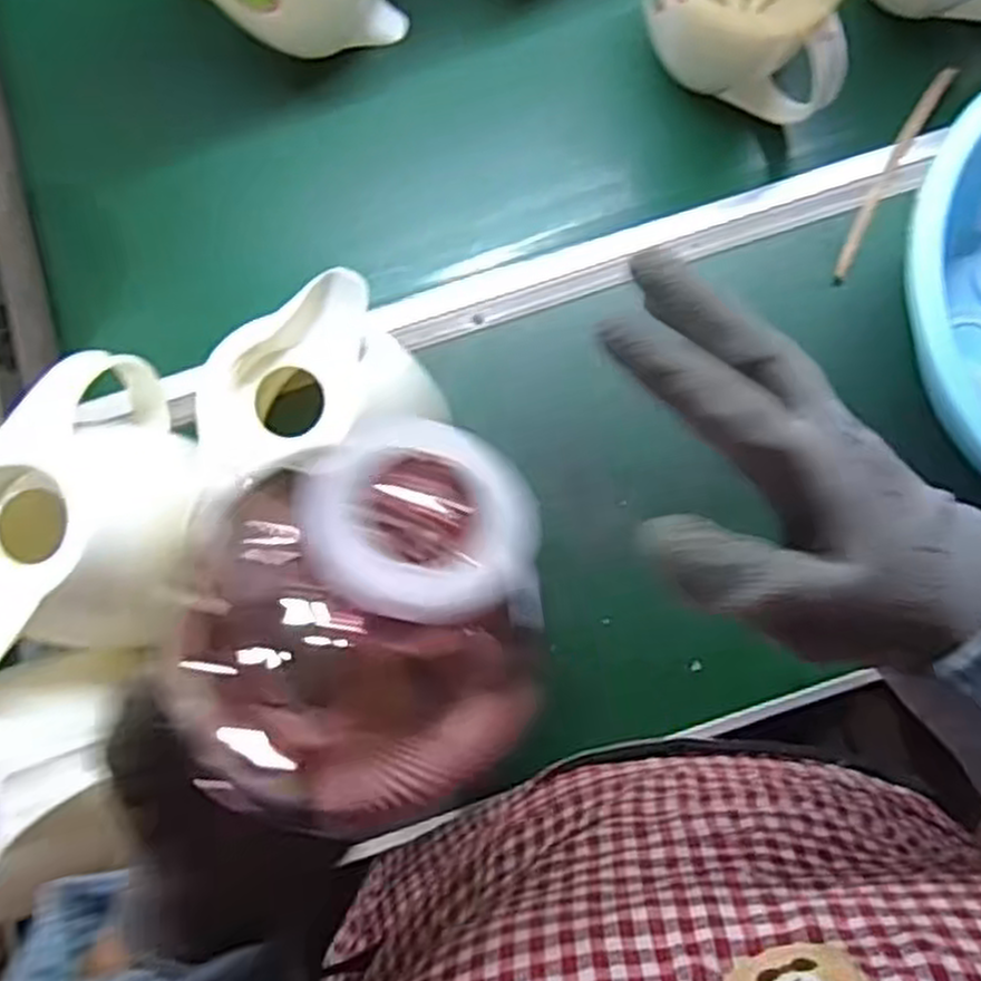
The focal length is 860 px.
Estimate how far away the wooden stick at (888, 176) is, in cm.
67.6
